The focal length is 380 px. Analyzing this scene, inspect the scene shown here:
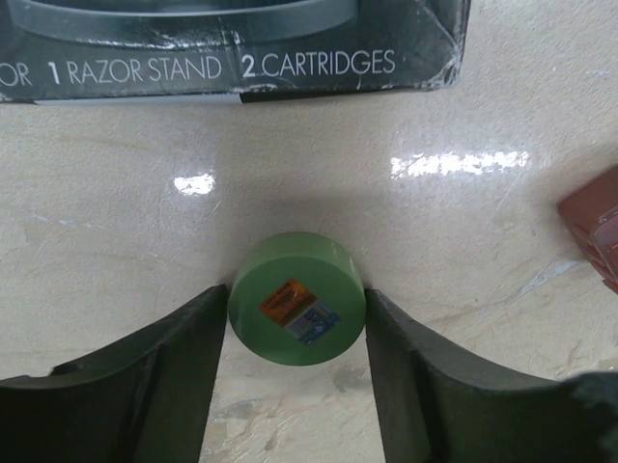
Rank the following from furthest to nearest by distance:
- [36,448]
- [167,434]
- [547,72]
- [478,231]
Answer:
[478,231] > [547,72] > [167,434] > [36,448]

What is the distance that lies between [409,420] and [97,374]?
62 mm

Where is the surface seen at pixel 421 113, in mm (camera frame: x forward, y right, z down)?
(121, 34, -39)

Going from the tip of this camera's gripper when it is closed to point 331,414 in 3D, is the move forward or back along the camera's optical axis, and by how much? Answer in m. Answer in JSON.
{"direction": "forward", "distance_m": 0.032}

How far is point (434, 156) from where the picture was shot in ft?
0.42

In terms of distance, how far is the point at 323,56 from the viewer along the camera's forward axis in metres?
0.07

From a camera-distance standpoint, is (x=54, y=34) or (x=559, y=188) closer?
(x=54, y=34)

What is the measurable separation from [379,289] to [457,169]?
5.4 cm

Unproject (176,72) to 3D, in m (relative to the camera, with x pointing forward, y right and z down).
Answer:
(0.068, -0.025, -0.029)

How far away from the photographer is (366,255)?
143 millimetres

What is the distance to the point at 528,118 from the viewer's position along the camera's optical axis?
122mm

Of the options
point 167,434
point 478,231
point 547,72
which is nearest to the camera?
point 167,434

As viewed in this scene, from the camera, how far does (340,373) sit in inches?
6.65

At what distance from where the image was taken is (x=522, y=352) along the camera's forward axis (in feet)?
0.54

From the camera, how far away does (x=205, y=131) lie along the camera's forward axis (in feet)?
0.41

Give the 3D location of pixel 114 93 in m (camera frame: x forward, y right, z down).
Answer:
(0.069, -0.037, -0.026)

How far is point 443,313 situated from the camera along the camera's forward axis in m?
0.15

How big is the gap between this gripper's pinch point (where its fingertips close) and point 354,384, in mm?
57

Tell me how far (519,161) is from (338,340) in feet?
0.29

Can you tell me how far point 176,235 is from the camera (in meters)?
0.14

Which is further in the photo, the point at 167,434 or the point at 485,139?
the point at 485,139

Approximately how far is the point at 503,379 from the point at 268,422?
145 mm

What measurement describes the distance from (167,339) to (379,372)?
62 mm

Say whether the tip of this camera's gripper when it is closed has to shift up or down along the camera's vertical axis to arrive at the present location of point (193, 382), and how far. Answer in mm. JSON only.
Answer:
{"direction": "down", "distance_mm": 17}

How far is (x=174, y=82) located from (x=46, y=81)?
0.90 inches

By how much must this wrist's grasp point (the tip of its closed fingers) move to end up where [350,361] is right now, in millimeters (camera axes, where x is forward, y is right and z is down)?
(18, 24, 32)

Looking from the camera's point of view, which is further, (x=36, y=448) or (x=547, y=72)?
(x=547, y=72)
